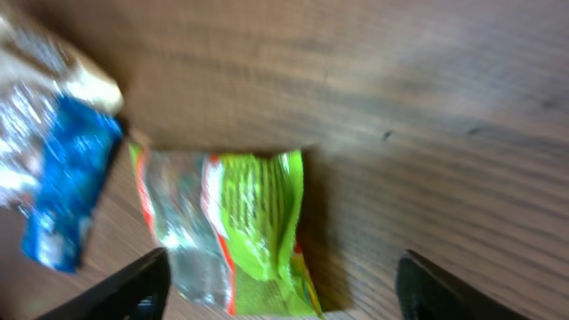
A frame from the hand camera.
Q: A puck slides from the blue packet seen at (85, 133) horizontally toward the left border of the image. Will it go over the image's central vertical line?
A: no
Q: Going from the bottom of the image toward the top, which do you get to later: the crinkled lime-green foil snack packet seen at (222, 199) or the blue packet seen at (85, 133)?
A: the blue packet
Q: If y increases upward from the bottom of the image, is the y of the crinkled lime-green foil snack packet seen at (222, 199) minus the y of the blue packet seen at (85, 133) negative or positive?
A: negative
Q: Pulling a string tight with the blue packet seen at (85, 133) as the anchor and the crinkled lime-green foil snack packet seen at (222, 199) as the far end, which way does it stretch in the image, left or right?
A: right
